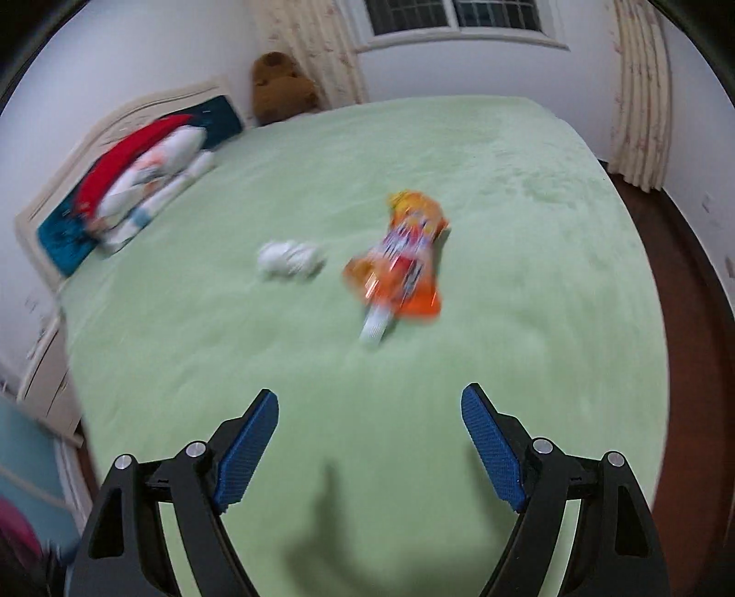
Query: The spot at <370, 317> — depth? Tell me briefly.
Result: About 8.4 in.
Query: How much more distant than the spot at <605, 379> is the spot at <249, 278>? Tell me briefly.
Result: 6.8 in.
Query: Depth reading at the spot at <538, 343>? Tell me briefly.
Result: Depth: 7.0 in.
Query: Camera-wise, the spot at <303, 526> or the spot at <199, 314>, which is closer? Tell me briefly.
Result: Going with the spot at <303, 526>.
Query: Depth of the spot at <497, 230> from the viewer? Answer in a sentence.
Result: That's 10.4 in.
